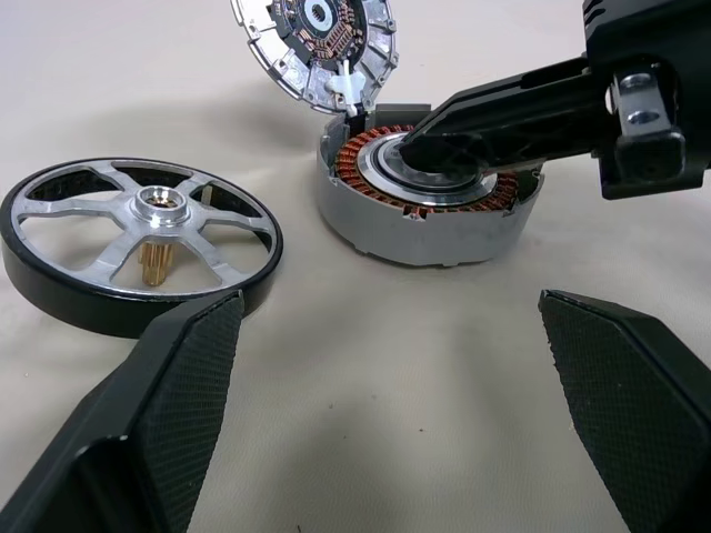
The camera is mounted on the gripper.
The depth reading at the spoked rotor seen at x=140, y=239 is 13.1 cm.
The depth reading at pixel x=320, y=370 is 13.5 cm.
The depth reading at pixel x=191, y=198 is 16.4 cm.
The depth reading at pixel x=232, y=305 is 9.6 cm.
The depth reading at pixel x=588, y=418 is 8.2 cm.
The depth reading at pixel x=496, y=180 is 18.0 cm.
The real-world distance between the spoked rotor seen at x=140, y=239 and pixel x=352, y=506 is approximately 9.7 cm.
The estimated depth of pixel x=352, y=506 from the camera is 10.6 cm.
